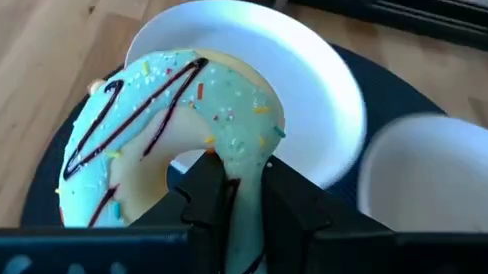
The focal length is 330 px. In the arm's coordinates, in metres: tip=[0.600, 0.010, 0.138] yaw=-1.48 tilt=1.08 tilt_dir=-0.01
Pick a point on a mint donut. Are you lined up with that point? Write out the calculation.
Mint donut: pixel (172, 130)
Going straight down, the gripper lands at: (244, 165)
Gap right in the image ≈ -0.025 m
Gap up in the image ≈ 0.001 m
Image right, in the arm's axes = (cos(yaw), sin(yaw)) = (cos(-1.48), sin(-1.48)) = (0.091, -0.996)
Image up, in the arm's axes = (-sin(yaw), cos(yaw)) = (0.996, 0.091)
Move = gap right × image right + gap up × image up = -0.025 × (0.091, -0.996) + 0.001 × (0.996, 0.091) = (-0.001, 0.025) m
Goal = tip + move = (0.600, 0.010) + (-0.001, 0.025) = (0.599, 0.035) m
Length of the move = √((-0.001)² + 0.025²) = 0.025 m
Lined up (within 0.02 m)? 0.025 ≥ 0.02, so no
